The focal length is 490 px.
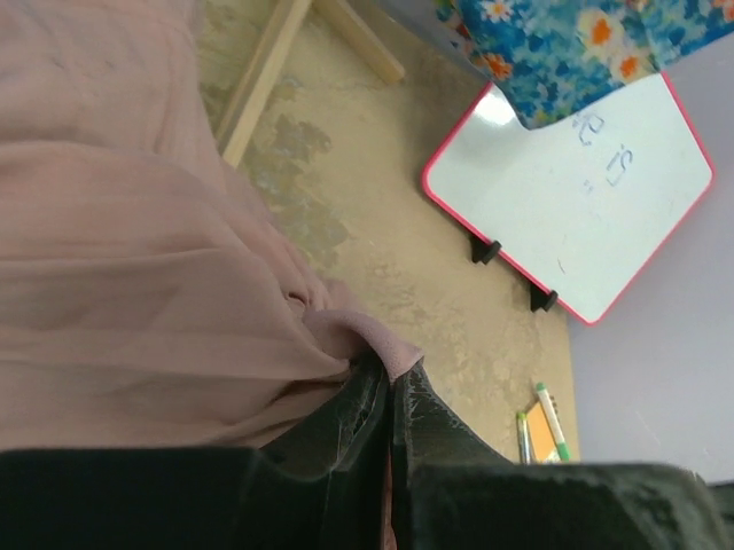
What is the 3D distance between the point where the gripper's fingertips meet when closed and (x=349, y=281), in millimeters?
302

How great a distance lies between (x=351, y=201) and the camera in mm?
465

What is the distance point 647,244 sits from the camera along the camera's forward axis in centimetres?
68.7

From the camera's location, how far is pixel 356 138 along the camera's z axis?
48.2 cm

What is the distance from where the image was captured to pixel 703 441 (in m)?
0.637

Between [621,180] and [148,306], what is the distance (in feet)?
2.052

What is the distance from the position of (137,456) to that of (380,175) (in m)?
0.479

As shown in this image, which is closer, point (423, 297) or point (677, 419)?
point (423, 297)

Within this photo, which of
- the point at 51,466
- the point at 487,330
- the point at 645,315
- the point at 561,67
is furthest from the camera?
the point at 645,315

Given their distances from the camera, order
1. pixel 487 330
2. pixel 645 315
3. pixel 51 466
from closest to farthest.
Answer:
pixel 51 466
pixel 487 330
pixel 645 315

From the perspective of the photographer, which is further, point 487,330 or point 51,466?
point 487,330

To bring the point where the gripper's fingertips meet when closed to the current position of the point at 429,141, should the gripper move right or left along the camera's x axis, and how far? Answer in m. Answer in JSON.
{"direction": "right", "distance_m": 0.065}

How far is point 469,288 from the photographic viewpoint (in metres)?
0.582

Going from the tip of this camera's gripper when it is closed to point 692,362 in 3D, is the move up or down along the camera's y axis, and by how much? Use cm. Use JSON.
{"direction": "down", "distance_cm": 10.1}

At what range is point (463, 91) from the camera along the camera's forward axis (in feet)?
2.110

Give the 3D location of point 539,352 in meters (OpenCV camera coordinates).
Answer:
(0.251, 0.112, 0.690)

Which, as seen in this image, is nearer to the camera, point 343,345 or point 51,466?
point 51,466

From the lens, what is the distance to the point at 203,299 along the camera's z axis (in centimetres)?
15.1

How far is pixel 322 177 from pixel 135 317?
0.311 m

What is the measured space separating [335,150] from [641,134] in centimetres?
40.7

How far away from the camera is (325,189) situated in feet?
1.457

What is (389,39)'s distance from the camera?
0.546 m

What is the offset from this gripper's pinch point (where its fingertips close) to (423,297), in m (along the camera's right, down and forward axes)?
(0.053, -0.003, 0.370)

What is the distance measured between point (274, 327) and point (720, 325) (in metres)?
0.727

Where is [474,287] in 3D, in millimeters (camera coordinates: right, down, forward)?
(132, 15, 591)

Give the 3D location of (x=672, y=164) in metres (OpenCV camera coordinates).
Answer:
(0.421, -0.153, 0.635)
